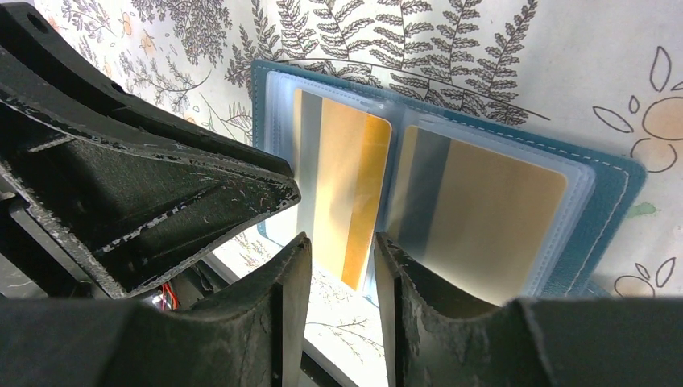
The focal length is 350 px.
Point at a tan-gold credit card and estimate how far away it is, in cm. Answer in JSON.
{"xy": [475, 203], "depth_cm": 12.3}
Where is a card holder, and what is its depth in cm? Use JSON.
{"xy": [598, 179], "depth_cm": 9.9}
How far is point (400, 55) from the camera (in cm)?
12.6
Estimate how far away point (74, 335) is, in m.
0.032
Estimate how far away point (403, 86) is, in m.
0.130
